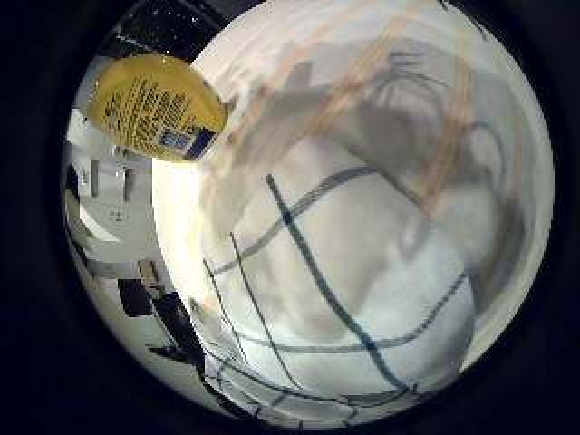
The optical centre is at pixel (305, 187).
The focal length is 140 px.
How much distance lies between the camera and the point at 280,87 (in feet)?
0.303

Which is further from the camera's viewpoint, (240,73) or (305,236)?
(240,73)

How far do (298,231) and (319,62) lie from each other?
0.115 m

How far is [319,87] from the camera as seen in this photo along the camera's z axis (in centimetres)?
7.9

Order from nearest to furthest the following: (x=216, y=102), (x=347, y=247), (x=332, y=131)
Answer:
(x=347, y=247) < (x=332, y=131) < (x=216, y=102)

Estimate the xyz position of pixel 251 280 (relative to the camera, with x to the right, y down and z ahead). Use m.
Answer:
(-0.031, 0.055, 0.061)

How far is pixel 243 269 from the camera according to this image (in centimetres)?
6.6

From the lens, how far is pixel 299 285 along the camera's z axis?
4.1cm

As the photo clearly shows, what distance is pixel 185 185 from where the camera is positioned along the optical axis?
0.129m

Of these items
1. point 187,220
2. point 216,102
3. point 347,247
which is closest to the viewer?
point 347,247

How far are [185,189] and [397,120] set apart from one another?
20.8cm

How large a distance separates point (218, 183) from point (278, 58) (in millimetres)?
131

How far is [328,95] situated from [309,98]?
0.013m

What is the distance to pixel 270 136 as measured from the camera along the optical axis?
0.282 ft

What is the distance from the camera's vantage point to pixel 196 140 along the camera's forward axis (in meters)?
0.099

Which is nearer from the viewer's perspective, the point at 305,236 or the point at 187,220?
the point at 305,236

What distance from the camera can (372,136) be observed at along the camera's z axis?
0.061 m

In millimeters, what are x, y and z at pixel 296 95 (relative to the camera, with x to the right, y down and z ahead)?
(-8, -59, 84)

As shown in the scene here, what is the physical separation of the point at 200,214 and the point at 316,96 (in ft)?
0.464

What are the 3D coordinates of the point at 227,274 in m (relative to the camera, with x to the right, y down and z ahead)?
(-0.058, 0.068, 0.076)

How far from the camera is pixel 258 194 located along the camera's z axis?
62 millimetres

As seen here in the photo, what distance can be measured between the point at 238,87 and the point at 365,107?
13.4 centimetres
